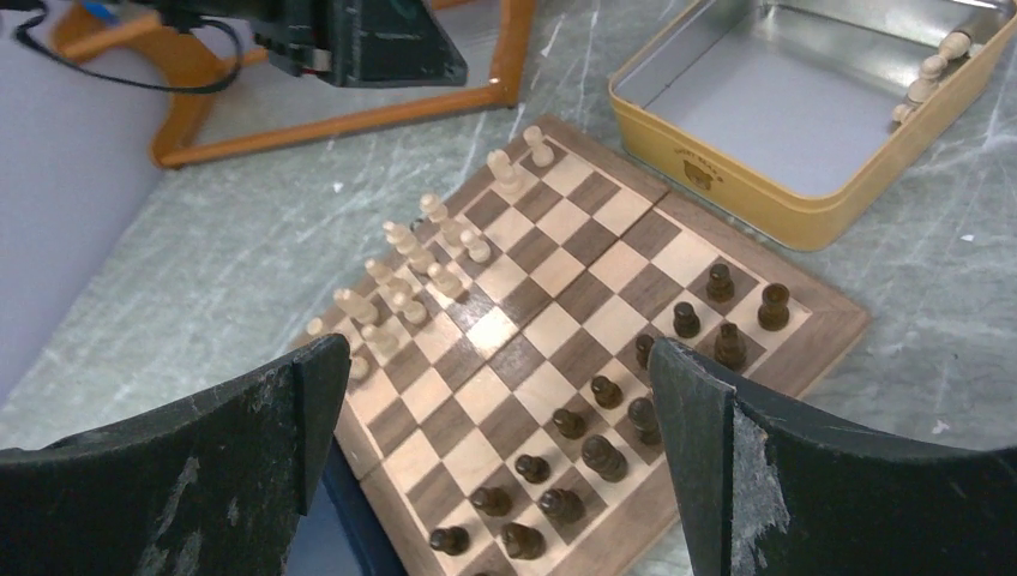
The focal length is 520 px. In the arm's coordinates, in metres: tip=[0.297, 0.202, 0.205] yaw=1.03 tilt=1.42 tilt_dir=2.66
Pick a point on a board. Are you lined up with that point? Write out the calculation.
Board: at (605, 246)
Going straight down, the gripper lands at: (599, 451)
Gap right in the image ≈ 0.005 m
Gap up in the image ≈ 0.147 m
Image right, in the arm's axes = (cos(yaw), sin(yaw)) = (cos(1.03), sin(1.03)) = (0.515, 0.857)
Image up, in the arm's axes = (-sin(yaw), cos(yaw)) = (-0.857, 0.515)
Move = gap right × image right + gap up × image up = 0.005 × (0.515, 0.857) + 0.147 × (-0.857, 0.515) = (-0.123, 0.080) m
New position = tip + move = (0.297, 0.202) + (-0.123, 0.080) = (0.174, 0.282) m
Distance to move = √((-0.123)² + 0.080²) = 0.147 m
Lined up (within 0.02 m)? 0.147 ≥ 0.02, so no
